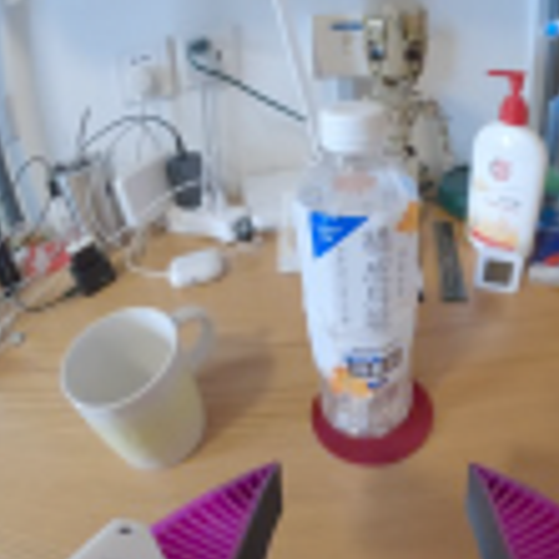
When the spot at pixel <440, 2> and the cup at <133, 380> are compared by distance to the camera, the closer is the cup at <133, 380>.
The depth of the spot at pixel <78, 32> is 20 inches.
Along the camera's viewing axis, the spot at pixel <334, 17> is 18 inches out.
